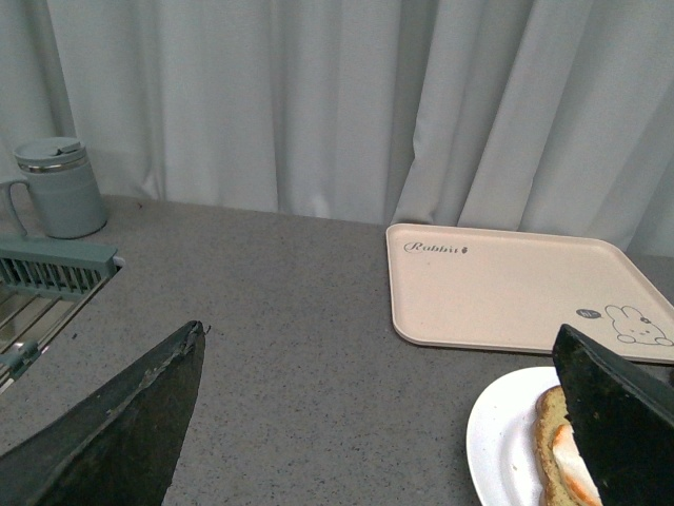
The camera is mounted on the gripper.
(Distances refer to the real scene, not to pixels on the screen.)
The direct distance between the spot at x=565, y=350 and the spot at x=270, y=131 works out to 62.0 centimeters.
The z-distance from the camera to the spot at x=659, y=302 is 57.5 centimeters.
From the lens, the spot at x=270, y=131 is about 65.3 centimeters away.
distance from the spot at x=466, y=209 to the spot at x=531, y=238 is roughly 12.3 centimeters
The estimated depth of the spot at x=565, y=350 from the camera is 9.4 centimeters.
The depth of the spot at x=466, y=209 minus the depth of the spot at x=535, y=413 comes out to 28.7 centimeters.
Between the spot at x=45, y=153 and the spot at x=531, y=238, the one closer to the camera is the spot at x=45, y=153.
